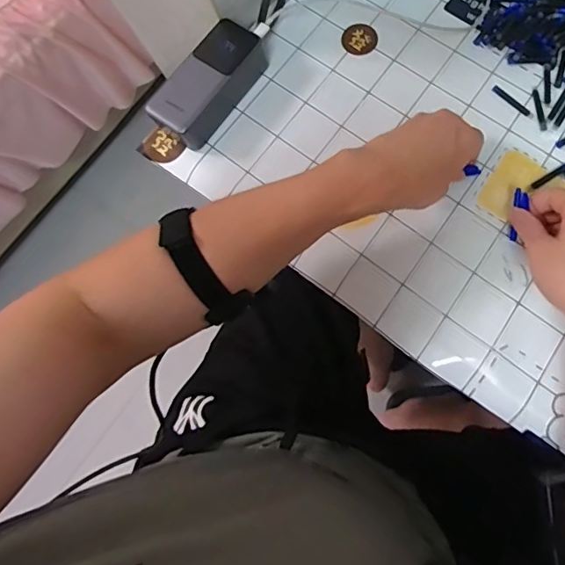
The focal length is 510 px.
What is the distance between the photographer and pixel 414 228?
48.9 cm

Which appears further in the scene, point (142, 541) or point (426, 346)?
point (426, 346)

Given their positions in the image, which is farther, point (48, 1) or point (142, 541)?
point (48, 1)

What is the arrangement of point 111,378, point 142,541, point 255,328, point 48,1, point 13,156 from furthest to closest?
point 13,156, point 48,1, point 255,328, point 111,378, point 142,541

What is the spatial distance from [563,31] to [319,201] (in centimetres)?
36.6

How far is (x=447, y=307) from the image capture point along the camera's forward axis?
47.9 cm

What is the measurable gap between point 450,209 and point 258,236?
0.732 feet

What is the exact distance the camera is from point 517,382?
46.3cm

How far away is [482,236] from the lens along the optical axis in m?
0.479

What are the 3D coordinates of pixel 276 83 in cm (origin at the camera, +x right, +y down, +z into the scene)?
(-0.6, -21.7, 53.2)

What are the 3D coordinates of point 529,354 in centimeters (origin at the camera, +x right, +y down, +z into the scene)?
(22.6, 6.3, 46.1)

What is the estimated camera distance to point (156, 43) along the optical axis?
0.831 meters

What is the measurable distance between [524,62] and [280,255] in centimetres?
35.1

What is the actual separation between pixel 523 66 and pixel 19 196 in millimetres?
986

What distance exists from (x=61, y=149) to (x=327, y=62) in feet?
2.570

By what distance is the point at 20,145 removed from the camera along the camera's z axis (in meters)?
0.992

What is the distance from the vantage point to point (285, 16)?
0.536 metres

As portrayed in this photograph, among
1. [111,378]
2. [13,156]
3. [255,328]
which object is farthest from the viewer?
[13,156]

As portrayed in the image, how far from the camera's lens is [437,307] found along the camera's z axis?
481mm

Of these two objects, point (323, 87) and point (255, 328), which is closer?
point (323, 87)

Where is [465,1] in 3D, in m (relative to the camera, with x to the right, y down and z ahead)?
(0.208, -0.318, 0.509)

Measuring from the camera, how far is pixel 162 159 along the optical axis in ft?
1.787

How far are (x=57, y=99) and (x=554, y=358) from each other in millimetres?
993
